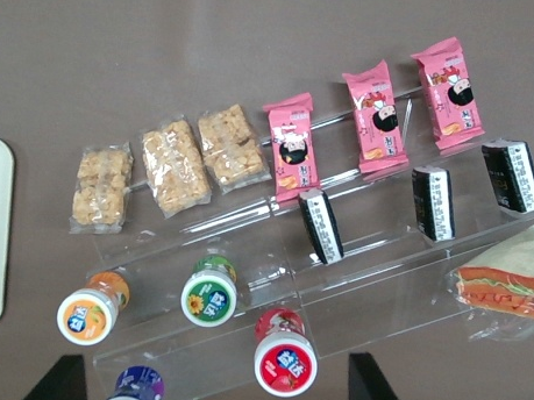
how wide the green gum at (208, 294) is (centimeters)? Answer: 5.5 cm
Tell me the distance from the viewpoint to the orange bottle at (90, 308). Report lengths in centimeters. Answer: 44.4 cm
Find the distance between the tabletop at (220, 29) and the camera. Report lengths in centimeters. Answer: 57.8 cm
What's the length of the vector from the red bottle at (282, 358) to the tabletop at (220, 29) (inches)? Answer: 16.2 in
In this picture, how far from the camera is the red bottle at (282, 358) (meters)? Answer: 0.387 m
